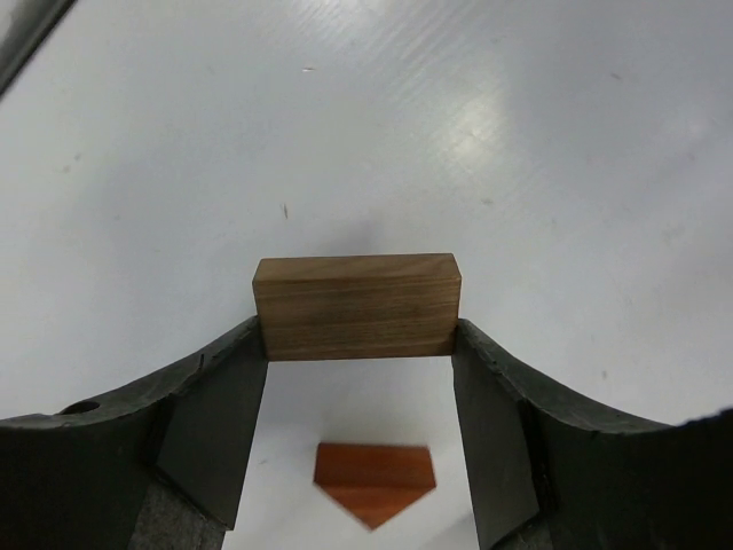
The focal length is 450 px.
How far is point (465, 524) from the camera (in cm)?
25.9
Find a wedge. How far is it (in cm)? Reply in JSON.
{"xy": [375, 481], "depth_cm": 21.6}
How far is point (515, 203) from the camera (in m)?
0.20
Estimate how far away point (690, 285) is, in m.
0.21
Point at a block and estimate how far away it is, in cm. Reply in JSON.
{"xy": [357, 306], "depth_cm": 13.0}
